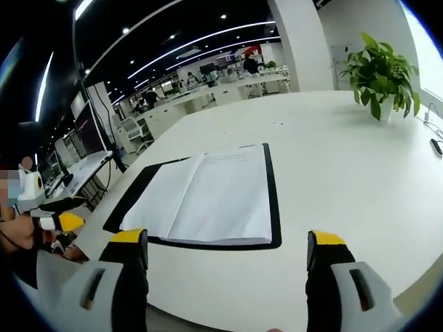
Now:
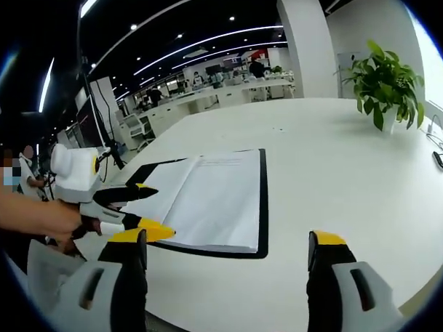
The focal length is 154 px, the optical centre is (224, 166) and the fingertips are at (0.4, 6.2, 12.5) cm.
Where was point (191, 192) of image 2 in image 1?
[200, 190]
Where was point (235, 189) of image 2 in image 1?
[243, 184]
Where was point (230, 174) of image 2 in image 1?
[237, 170]
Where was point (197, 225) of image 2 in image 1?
[210, 221]
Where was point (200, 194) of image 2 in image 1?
[209, 190]
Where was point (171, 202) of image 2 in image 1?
[180, 201]
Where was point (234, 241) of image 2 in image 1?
[249, 233]
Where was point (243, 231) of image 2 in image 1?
[257, 222]
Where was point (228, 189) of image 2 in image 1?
[236, 184]
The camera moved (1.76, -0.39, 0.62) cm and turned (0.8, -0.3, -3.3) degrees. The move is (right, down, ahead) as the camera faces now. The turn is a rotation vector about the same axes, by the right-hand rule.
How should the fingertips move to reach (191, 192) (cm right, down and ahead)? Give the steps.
Match in image 1: (200, 190)
Lens distortion: small
Corrected for the turn = (200, 190) rotated by (-0.8, 0.3, 3.3) degrees = (199, 191)
Shift in x = 199 - 191 = 8 px, too small to triangulate
Depth by eye: about 34.1 cm
Right of the camera: about -7.4 cm
Down from the camera: about 6.0 cm
Offset = (right, down, depth) - fingertips = (-7.4, 6.0, 34.1) - (0.4, 6.2, 12.5) = (-7.8, -0.2, 21.6) cm
Between the fingers? no
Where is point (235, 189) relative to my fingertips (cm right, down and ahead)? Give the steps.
Match in image 1: (243, 184)
Lens distortion: small
Corrected for the turn = (243, 184) rotated by (-0.8, 0.3, 3.3) degrees = (243, 187)
Shift in x = 243 - 235 = 8 px, too small to triangulate
Depth by eye: about 31.5 cm
Right of the camera = (x - centre x) * depth / focal length = (235 - 224) * 31.5 / 154 = 2.2 cm
Down from the camera = (y - centre y) * depth / focal length = (189 - 166) * 31.5 / 154 = 4.7 cm
Offset = (right, down, depth) - fingertips = (2.2, 4.7, 31.5) - (0.4, 6.2, 12.5) = (1.8, -1.5, 19.0) cm
Between the fingers? no
